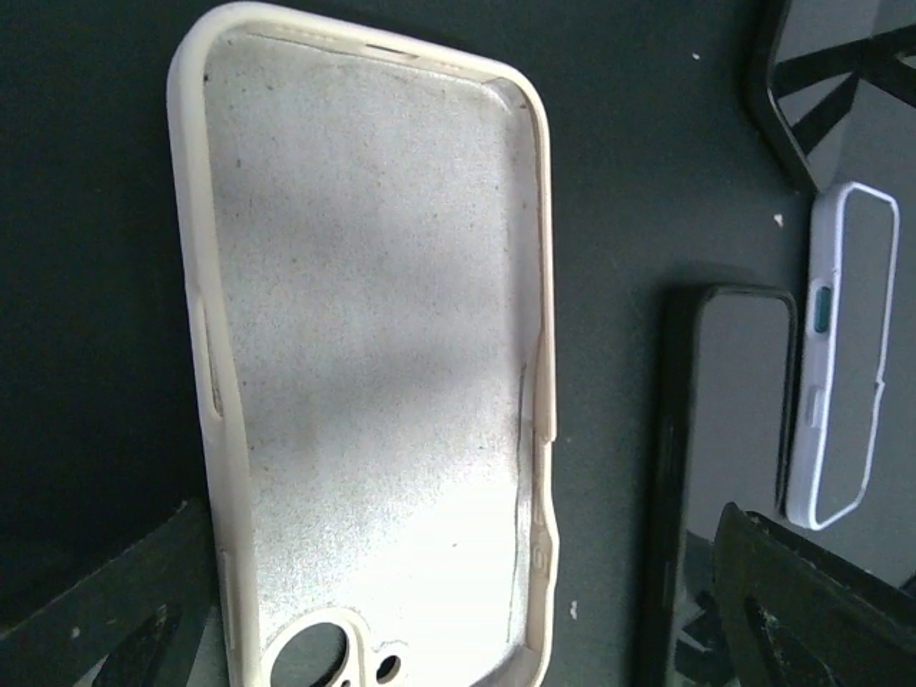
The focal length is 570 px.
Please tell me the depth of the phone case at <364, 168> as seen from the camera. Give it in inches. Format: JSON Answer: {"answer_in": 4.1}
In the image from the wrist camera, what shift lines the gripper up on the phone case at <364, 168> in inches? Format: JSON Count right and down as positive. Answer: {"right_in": -0.7, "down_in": -2.2}
